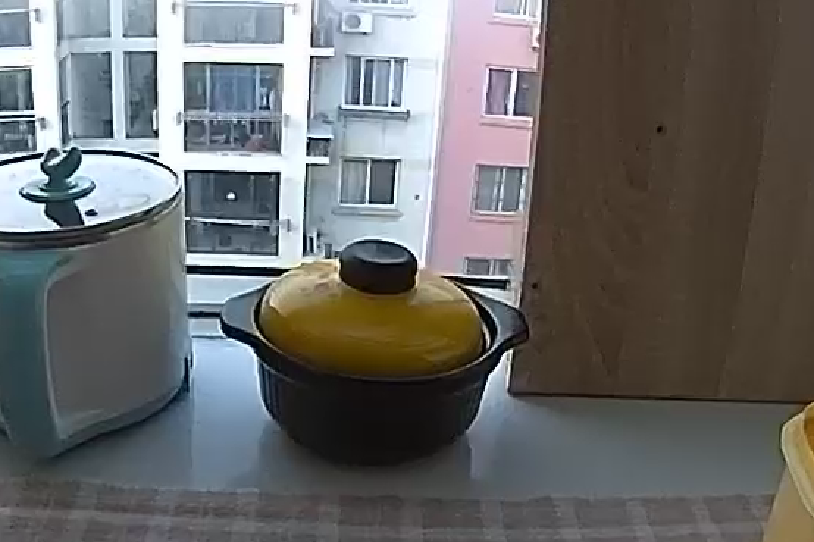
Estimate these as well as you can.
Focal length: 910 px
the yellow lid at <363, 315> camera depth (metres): 0.553
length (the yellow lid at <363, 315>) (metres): 0.141
